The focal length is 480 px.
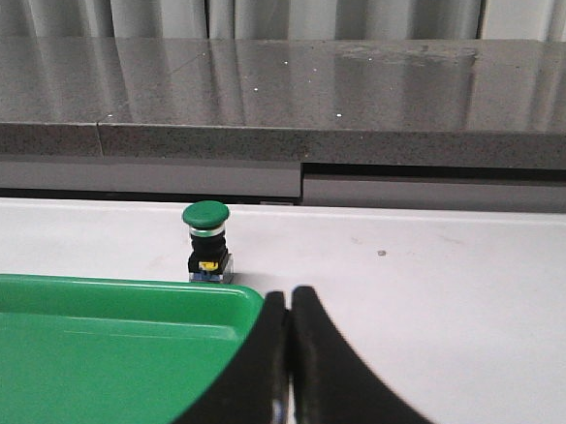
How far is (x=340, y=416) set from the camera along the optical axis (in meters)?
0.065

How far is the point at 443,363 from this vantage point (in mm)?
348

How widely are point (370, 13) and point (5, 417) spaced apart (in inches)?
35.60

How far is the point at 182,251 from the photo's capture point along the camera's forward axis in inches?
18.96

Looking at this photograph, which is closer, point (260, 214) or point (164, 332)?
point (164, 332)

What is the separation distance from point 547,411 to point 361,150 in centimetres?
28.9

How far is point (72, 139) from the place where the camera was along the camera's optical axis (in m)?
0.535

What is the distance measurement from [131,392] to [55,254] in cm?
21.3

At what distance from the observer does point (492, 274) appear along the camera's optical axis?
44.0 cm

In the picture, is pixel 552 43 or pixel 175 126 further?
pixel 552 43

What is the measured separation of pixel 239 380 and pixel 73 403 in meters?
0.292

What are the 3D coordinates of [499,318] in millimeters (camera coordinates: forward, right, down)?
(388, 174, 86)

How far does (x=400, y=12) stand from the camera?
941 millimetres

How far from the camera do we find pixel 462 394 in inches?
12.76

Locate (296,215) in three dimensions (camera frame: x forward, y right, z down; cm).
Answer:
(54.0, 1.5, 0.4)

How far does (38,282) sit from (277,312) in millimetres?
356

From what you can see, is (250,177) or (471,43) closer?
(250,177)

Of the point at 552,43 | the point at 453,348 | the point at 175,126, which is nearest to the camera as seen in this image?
the point at 453,348

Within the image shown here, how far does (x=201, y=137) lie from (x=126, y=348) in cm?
24.3

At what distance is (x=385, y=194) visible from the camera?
550 millimetres

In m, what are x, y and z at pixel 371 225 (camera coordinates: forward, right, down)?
(0.518, 0.096, 0.014)

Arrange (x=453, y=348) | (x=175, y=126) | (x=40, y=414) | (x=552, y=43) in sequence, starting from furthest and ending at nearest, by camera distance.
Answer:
1. (x=552, y=43)
2. (x=175, y=126)
3. (x=453, y=348)
4. (x=40, y=414)

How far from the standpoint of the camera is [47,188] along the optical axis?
583 millimetres
